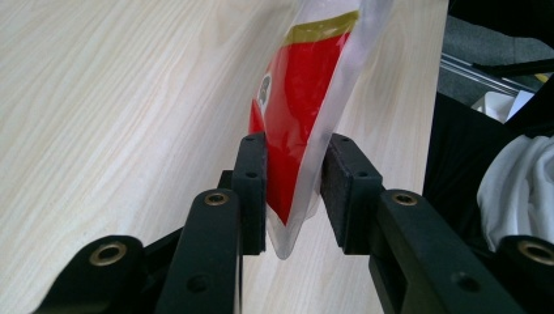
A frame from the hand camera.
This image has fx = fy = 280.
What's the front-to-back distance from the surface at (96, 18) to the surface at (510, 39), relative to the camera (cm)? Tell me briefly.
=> Just about 106.0 cm.
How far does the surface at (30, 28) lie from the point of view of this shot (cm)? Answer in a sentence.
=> Its depth is about 28.3 cm.
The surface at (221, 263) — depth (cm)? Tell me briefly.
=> Looks like 5.6 cm.
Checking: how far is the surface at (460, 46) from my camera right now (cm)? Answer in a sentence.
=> The surface at (460, 46) sits about 129.5 cm away.
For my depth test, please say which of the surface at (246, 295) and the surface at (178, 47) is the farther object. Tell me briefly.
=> the surface at (178, 47)
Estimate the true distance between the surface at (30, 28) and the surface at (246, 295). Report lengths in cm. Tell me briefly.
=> Somewhere around 33.0 cm.
